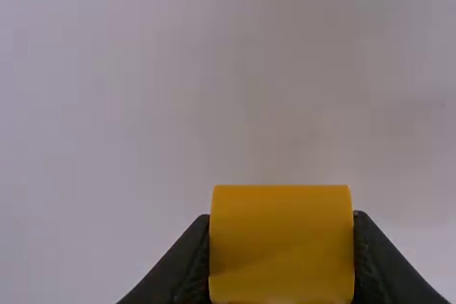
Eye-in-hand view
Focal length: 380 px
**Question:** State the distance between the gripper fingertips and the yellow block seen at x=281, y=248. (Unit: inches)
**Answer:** 0.5 in away.

